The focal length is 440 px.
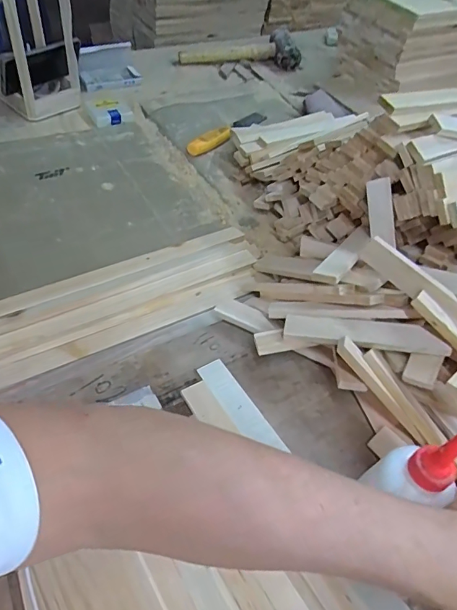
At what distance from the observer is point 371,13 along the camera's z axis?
882 millimetres

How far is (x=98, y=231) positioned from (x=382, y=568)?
557 mm

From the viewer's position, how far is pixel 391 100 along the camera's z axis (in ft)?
1.62

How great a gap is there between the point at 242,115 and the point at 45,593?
2.789ft

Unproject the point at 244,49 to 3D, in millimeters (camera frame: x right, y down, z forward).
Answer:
(39, -603, 1045)

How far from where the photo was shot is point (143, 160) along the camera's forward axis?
0.79 metres

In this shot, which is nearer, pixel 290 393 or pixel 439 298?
pixel 439 298

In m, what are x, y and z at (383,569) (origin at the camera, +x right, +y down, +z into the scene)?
(0.080, 0.137, 0.229)

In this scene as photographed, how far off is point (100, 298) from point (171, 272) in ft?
0.33

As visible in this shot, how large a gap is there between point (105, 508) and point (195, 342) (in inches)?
12.37

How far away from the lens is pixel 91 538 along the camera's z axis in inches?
7.90

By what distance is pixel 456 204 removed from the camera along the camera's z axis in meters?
0.46

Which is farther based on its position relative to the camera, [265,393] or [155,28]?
[155,28]

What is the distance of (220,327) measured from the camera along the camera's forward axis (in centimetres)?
52.8

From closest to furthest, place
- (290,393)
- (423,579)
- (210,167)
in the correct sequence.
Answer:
1. (423,579)
2. (290,393)
3. (210,167)

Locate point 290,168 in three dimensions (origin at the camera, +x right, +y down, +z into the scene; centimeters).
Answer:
(9.1, -20.0, 65.0)

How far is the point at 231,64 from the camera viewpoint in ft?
3.44

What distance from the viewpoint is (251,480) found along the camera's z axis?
8.49 inches

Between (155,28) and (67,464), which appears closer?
(67,464)

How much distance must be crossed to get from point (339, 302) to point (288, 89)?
73.8cm

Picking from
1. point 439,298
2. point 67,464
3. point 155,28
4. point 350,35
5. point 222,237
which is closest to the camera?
point 67,464

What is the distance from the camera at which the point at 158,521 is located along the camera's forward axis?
0.20 metres

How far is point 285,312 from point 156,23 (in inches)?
54.01
